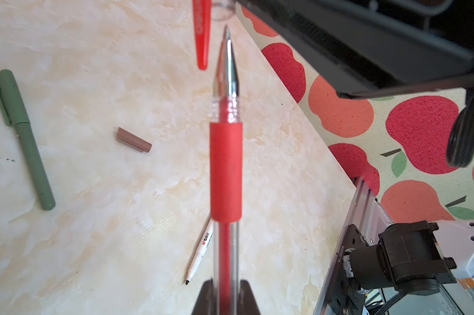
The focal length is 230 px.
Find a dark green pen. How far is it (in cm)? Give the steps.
Pixel: (9, 98)
Opposite edges: (0, 71), (48, 209)
Apparent span = sqrt((48 - 0)**2 + (209 - 71)**2) = 146 px
True span ~ 13.7 cm
Distance = focal length * true span / apparent span = 230 * 13.7 / 146 = 21.6 cm
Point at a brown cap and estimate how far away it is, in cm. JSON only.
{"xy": [126, 138], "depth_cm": 27.6}
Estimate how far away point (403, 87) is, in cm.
7.8
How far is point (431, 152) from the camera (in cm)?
56.4
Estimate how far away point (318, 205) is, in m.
0.476
